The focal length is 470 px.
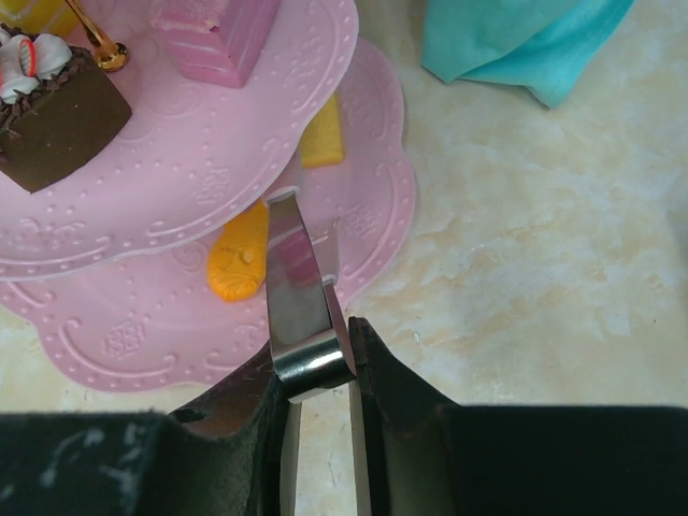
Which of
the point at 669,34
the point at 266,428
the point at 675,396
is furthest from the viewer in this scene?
the point at 669,34

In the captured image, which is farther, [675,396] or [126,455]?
[675,396]

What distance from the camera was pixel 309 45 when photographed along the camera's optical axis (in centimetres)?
17.9

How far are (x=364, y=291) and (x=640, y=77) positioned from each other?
0.22m

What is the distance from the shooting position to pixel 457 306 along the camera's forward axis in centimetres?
25.3

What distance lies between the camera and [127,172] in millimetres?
172

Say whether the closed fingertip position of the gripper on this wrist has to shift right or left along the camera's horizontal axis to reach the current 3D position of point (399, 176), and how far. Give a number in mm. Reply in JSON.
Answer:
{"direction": "right", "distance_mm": 35}

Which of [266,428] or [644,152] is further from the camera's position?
[644,152]

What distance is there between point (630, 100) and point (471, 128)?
98 mm

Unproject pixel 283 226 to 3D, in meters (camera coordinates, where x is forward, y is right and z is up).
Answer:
(0.140, -0.018, 0.009)

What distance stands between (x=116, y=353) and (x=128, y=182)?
12.2 centimetres

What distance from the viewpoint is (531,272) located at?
0.26m

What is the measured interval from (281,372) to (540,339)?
0.19 m

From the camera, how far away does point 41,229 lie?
0.535ft

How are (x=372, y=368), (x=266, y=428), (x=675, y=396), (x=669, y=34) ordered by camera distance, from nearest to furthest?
(x=266, y=428) < (x=372, y=368) < (x=675, y=396) < (x=669, y=34)

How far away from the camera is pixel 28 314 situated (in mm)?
255

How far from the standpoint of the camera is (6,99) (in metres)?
0.15

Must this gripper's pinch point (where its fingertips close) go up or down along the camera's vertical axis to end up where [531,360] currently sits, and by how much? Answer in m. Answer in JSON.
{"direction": "down", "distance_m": 0.032}

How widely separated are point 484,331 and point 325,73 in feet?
0.51

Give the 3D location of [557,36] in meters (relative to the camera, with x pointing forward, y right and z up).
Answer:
(0.258, 0.119, 0.124)

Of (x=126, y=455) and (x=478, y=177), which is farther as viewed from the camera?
(x=478, y=177)

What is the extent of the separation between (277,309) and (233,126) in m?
0.09

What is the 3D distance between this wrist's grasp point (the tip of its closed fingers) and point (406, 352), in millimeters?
111

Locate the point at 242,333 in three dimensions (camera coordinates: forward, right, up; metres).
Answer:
(0.252, -0.055, -0.041)

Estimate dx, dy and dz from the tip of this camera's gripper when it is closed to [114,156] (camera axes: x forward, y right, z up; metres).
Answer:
(0.027, -0.083, 0.060)

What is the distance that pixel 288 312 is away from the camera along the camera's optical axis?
0.361 ft

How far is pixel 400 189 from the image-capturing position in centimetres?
25.5
